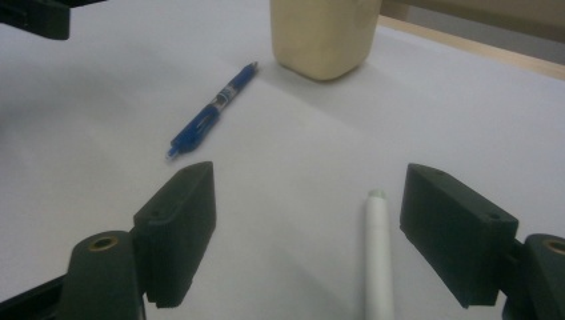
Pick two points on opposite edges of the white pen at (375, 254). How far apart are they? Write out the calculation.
True size ≈ 1.2 cm
Edge pixels: (365, 254), (389, 254)
Size in pixels = 389 − 365 = 24 px
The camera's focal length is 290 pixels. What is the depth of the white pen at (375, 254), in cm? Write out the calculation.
Distance from the camera = focal length × true size ÷ size in pixels = 290 × 1.2 ÷ 24 = 14.5 cm
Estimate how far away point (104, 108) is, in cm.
25.5
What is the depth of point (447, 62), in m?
0.318
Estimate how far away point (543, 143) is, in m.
0.222
